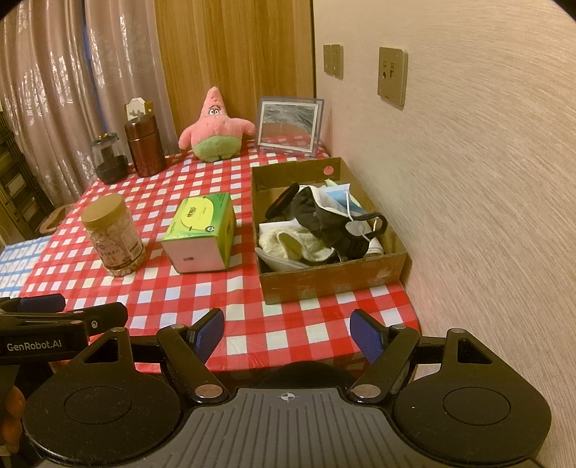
[request] From where this photo was taken, how far away is the spot at pixel (480,195) in centimeters? Return JSON.
[reply] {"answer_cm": 20.3}
[request] Would you say the pink star plush seen at (214,126) or the spot at pixel (141,91) is farther from the camera? Return JSON.
[reply] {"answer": "spot at pixel (141,91)"}
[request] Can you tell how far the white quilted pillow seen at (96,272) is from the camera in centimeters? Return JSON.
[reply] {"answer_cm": null}
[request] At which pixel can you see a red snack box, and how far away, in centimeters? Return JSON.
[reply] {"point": null, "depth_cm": null}
[request] Distance between the spot at pixel (325,144) and the wall seen at (468,180) please
Report lengths in centimeters. Return JSON.
[reply] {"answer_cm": 64.6}
